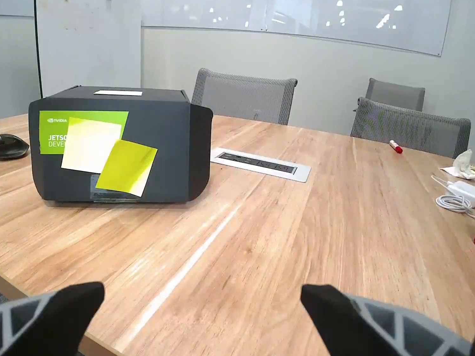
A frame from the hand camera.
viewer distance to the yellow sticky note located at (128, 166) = 454 mm.
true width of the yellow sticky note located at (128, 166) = 65 mm.
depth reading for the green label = 436 mm.
